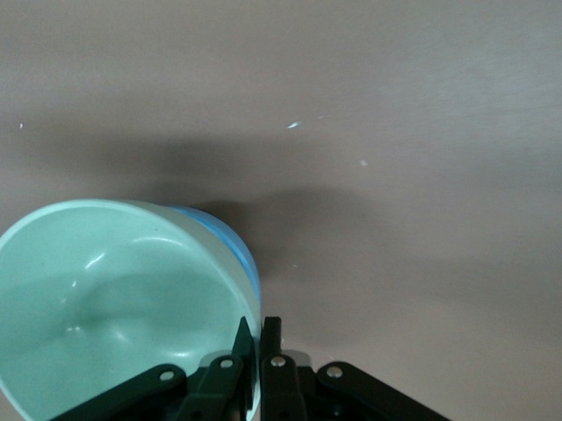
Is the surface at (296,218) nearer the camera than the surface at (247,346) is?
No.
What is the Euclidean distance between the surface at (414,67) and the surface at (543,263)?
16.7 centimetres.
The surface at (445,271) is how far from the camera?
25.3 centimetres.
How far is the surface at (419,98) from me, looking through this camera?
22.9 centimetres.
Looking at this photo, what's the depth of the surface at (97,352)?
18.3 centimetres.
